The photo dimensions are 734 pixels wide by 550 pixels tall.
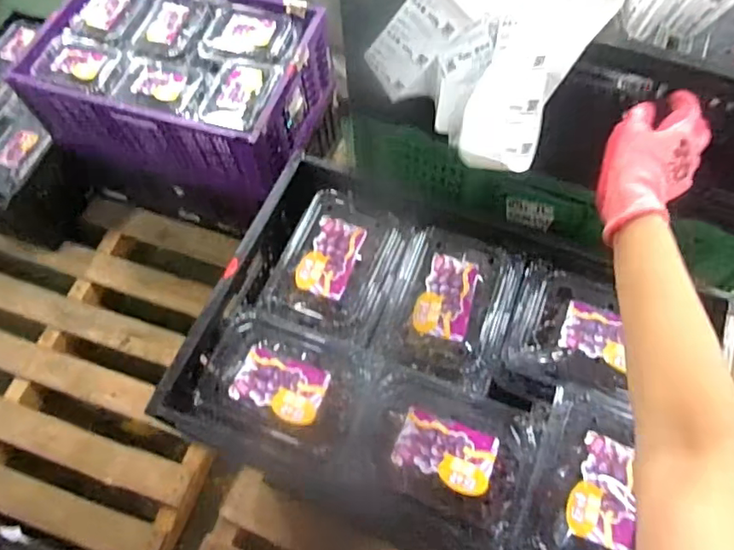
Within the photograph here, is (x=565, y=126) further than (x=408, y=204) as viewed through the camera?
No

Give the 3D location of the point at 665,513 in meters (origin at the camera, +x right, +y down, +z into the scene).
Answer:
(0.159, 0.127, 0.293)

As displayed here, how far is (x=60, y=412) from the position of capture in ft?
4.46

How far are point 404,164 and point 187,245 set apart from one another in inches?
33.32

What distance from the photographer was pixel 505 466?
64.2 centimetres

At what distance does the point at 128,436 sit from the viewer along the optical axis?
4.226 ft

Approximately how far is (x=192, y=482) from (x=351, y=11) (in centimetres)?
105.9

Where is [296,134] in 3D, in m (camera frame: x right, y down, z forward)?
(-0.166, -0.330, 1.306)

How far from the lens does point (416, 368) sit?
2.386 ft

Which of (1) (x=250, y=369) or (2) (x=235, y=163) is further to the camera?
(2) (x=235, y=163)

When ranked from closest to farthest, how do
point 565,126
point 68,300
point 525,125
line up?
1. point 525,125
2. point 565,126
3. point 68,300

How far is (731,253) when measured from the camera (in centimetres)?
71.7

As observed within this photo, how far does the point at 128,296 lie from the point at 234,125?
617 millimetres

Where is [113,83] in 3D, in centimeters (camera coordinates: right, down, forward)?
(-54.1, -41.0, 119.1)

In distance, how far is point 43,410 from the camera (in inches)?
53.56

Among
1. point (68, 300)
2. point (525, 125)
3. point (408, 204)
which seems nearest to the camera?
point (525, 125)

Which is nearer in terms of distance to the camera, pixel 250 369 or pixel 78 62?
pixel 250 369

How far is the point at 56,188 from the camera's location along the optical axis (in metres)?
1.45

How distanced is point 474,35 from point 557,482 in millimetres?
489

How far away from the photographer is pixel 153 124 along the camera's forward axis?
1.18 metres

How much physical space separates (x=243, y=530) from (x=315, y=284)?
0.75 metres

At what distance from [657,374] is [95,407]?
51.47 inches

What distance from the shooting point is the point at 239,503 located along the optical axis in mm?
1203
